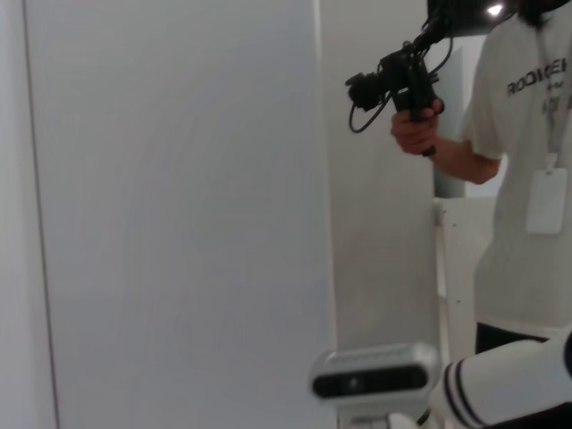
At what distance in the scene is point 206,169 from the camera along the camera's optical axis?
72.2cm

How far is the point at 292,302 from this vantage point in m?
0.74

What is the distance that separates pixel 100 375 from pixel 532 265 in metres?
0.70

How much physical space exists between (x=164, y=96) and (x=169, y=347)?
339 mm

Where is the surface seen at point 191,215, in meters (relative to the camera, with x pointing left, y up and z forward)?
(0.118, 0.002, 0.729)

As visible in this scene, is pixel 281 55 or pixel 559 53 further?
pixel 559 53

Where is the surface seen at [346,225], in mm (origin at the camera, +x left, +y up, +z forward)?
(-216, -26, 1764)

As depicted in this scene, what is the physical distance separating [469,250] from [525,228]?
80.4 centimetres

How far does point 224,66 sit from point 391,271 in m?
1.22

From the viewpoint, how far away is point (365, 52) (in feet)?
5.61

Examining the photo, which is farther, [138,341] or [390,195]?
[390,195]

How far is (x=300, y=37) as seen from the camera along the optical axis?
0.70 metres

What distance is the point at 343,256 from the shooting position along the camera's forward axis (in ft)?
5.81

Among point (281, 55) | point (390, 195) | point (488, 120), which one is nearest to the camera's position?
point (281, 55)

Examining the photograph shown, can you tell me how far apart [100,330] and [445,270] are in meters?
1.30

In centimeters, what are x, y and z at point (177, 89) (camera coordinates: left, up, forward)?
(13.4, 16.8, 71.7)

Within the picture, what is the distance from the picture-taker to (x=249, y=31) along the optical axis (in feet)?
2.30

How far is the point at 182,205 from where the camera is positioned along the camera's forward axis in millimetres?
729

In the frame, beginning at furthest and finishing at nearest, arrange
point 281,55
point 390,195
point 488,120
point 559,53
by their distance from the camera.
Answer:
1. point 390,195
2. point 488,120
3. point 559,53
4. point 281,55

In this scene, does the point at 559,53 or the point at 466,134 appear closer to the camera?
the point at 559,53

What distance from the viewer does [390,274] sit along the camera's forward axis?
1783 mm

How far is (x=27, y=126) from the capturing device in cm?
73.5

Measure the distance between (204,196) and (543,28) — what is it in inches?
26.26
